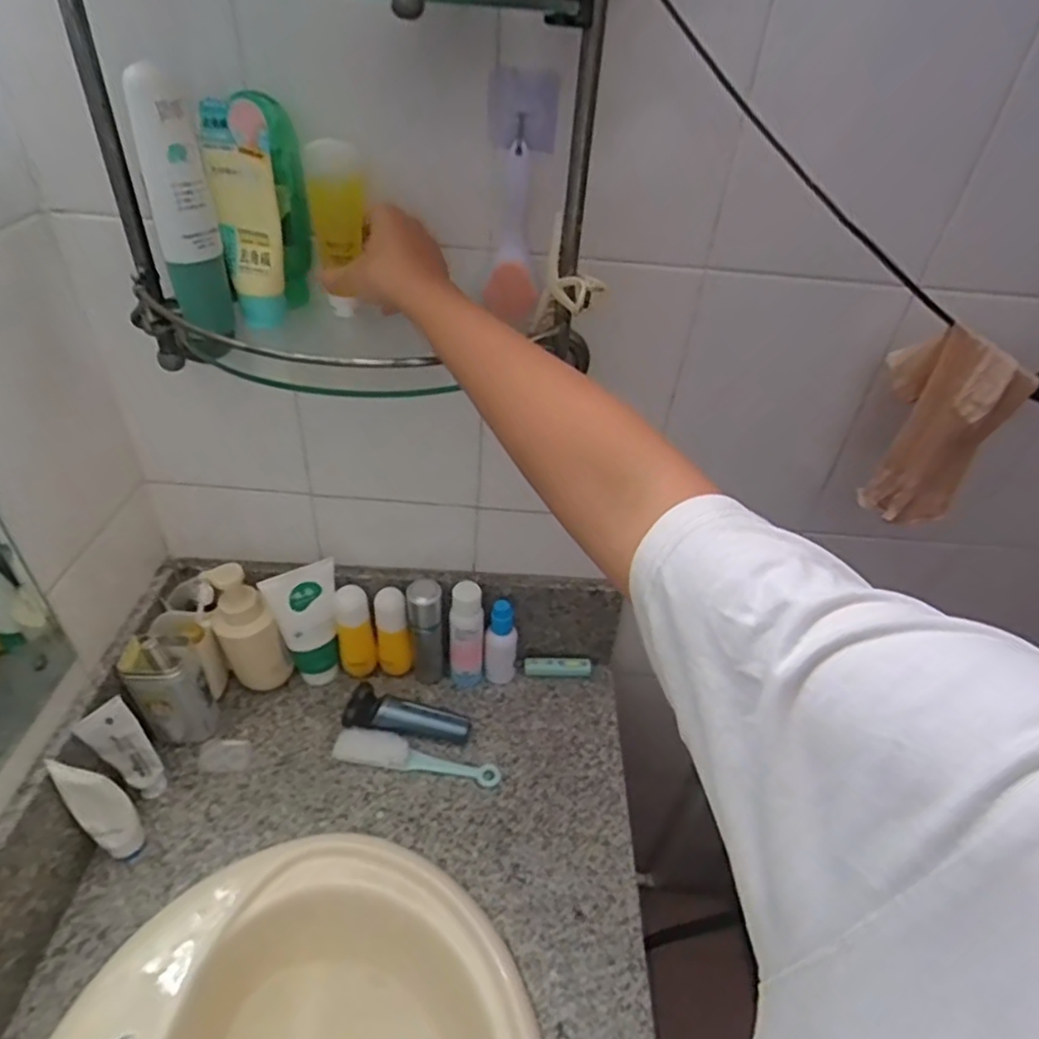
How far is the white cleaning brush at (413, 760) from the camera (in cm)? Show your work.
Edges: (335, 741), (500, 773)
Physical span parallel to the image plane ≈ 20.4 cm
Span in the image = √((500 − 335)² + (773 − 741)²) = 168 px
Focal length ≈ 640 px
Distance from the camera = focal length × physical span ÷ span in the image = 640 × 20.4 ÷ 168 = 77.7 cm
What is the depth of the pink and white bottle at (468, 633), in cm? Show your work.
Edges: (466, 579), (466, 688)
Physical span parallel to the image plane ≈ 14.0 cm
Span in the image = 688 − 579 = 109 px
Distance from the camera = focal length × physical span ÷ span in the image = 640 × 14.0 ÷ 109 = 82.2 cm
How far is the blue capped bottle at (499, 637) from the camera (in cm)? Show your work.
Edges: (505, 598), (497, 684)
Physical span parallel to the image plane ≈ 11.5 cm
Span in the image = √((505 − 497)² + (684 − 598)²) = 86 px
Distance from the camera = focal length × physical span ÷ span in the image = 640 × 11.5 ÷ 86 = 85.6 cm
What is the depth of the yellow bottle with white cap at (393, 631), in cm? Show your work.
Edges: (388, 586), (398, 677)
Physical span parallel to the image plane ≈ 12.0 cm
Span in the image = √((398 − 388)² + (677 − 586)²) = 92 px
Distance from the camera = focal length × physical span ÷ span in the image = 640 × 12.0 ÷ 92 = 83.5 cm
